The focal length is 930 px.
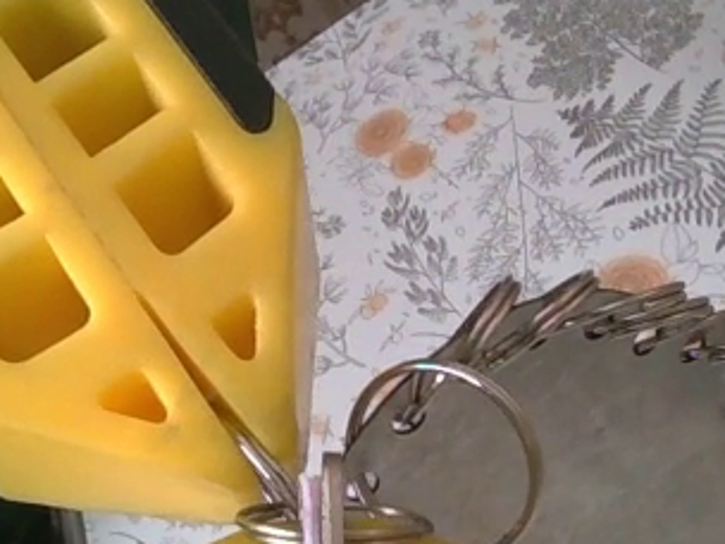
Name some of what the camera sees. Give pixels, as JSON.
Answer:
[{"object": "thin dark round wire keyring", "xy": [456, 368]}]

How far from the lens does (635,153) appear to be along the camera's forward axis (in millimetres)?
514

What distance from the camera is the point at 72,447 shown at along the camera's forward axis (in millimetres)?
89

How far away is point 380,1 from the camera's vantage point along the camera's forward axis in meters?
0.708

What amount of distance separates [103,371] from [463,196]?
473 millimetres

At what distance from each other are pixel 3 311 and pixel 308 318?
0.107ft

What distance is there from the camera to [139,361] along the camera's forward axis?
9.1 centimetres

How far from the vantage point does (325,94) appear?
670mm

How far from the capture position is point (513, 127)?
0.565m

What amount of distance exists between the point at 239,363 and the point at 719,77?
1.602 feet

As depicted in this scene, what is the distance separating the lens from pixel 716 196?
18.74 inches

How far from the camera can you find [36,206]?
3.63 inches

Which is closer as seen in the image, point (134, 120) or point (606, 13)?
point (134, 120)

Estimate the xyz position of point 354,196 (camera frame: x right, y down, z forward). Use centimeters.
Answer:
(-0.6, -4.8, 59.5)

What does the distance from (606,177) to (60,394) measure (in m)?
0.459

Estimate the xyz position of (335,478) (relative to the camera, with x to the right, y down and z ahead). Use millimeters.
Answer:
(-2, 17, 76)

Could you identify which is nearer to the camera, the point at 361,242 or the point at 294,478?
the point at 294,478
